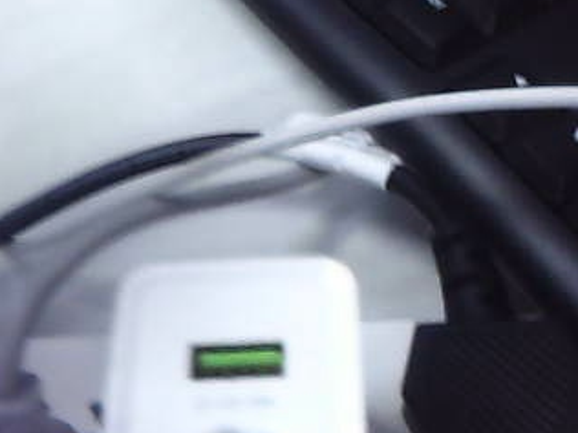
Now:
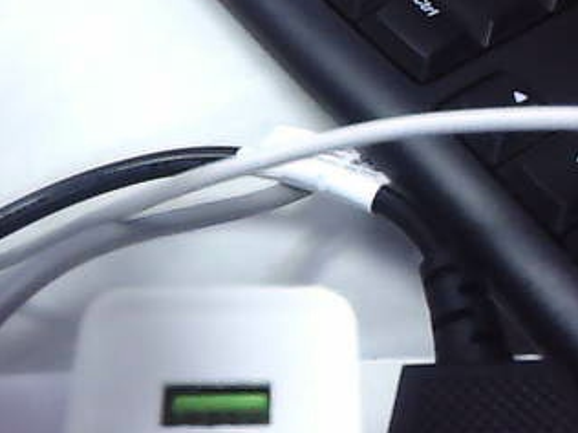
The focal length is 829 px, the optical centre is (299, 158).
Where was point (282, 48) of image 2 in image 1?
[298, 39]
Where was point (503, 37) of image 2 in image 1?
[505, 26]
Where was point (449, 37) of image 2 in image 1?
[454, 27]
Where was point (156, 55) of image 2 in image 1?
[179, 49]
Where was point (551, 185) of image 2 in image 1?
[549, 160]
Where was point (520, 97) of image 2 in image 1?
[521, 81]
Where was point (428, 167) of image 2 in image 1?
[437, 146]
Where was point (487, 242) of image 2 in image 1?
[491, 213]
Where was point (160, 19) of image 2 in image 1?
[181, 14]
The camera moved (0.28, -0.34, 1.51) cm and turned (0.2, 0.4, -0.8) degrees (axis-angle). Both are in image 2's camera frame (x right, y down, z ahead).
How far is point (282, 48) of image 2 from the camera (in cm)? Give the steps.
Match in image 1: (298, 39)
Lens distortion: small
Corrected for the turn = (298, 39) rotated by (-0.2, -0.4, 0.8) degrees = (294, 42)
Shift in x = 294 - 282 = 12 px
Pixels from centre = 294 - 299 = -5 px
Depth = (focal length * move right - pixels from centre * move ahead) / shift = (829 * 0.28 - (-5) * 1.51) / 12 = (232.12 - (-7.55)) / 12 = 239.67 / 12 = 20.0 cm
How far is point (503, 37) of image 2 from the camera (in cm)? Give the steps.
Match in image 1: (505, 26)
Lens distortion: small
Corrected for the turn = (505, 26) rotated by (-0.2, -0.4, 0.8) degrees = (501, 32)
Shift in y = 32 - 37 = -5 px, too small to triangulate
Estimated depth ≈ 18.6 cm
